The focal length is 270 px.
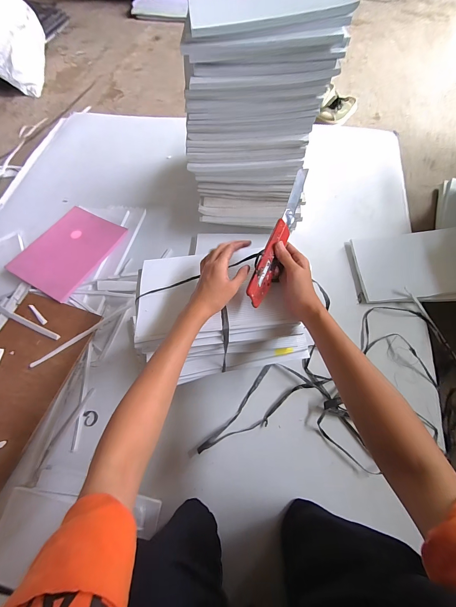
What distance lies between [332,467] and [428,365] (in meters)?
0.32

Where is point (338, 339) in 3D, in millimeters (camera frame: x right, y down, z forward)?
(143, 48, 351)

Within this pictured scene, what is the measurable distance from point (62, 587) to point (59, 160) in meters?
1.25

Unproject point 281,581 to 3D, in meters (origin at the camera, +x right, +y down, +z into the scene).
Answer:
(0.090, 0.472, 0.442)

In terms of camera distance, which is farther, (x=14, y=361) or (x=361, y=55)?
(x=361, y=55)

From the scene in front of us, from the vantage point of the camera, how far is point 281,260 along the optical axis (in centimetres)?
39.4

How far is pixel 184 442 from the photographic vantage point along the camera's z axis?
551mm

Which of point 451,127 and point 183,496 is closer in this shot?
point 183,496

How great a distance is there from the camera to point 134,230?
30.52 inches

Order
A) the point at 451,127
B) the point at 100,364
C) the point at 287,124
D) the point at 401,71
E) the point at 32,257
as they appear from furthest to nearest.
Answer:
the point at 401,71 > the point at 451,127 > the point at 32,257 > the point at 100,364 > the point at 287,124

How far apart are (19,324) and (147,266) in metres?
0.41

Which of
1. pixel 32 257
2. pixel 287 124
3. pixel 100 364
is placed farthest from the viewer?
pixel 32 257

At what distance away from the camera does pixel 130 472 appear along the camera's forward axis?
268mm

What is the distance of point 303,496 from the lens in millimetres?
513

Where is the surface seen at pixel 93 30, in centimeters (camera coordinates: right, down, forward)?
(-87.7, -177.3, 173.8)

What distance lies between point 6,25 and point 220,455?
2.03 meters

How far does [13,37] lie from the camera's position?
4.129 ft

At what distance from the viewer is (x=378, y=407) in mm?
301

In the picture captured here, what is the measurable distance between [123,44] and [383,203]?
1.86 meters

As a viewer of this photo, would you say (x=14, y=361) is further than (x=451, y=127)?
No

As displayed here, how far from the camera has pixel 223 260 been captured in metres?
0.39

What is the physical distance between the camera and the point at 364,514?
0.49 metres

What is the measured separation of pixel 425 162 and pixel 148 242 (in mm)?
1079
